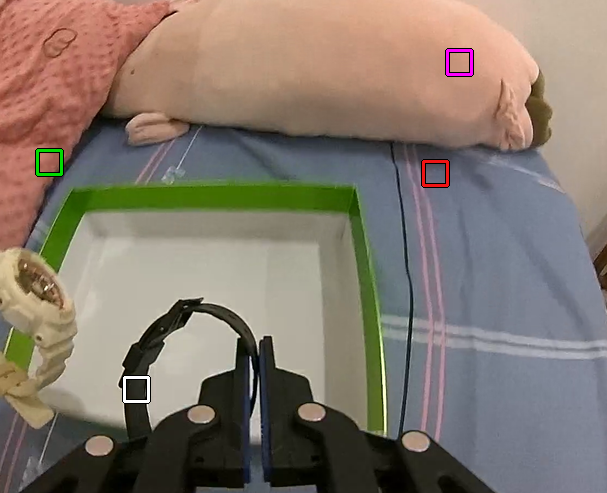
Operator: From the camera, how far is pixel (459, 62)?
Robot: ~0.344 m
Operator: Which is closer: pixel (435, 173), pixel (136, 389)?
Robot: pixel (136, 389)
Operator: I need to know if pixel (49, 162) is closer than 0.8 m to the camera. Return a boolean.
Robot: true
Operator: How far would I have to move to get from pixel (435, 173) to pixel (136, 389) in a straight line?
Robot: ~0.435 m
